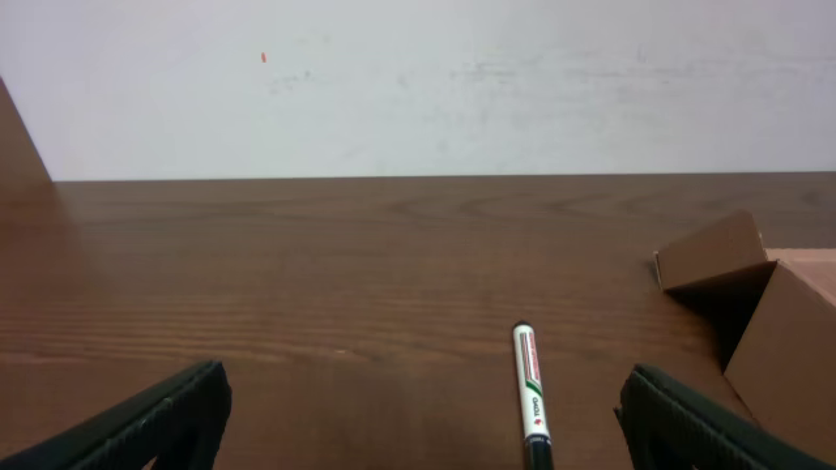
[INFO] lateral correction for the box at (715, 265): right
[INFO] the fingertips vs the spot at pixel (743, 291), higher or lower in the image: lower
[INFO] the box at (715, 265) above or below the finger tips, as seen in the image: above
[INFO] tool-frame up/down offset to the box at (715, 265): down by 8.3 cm
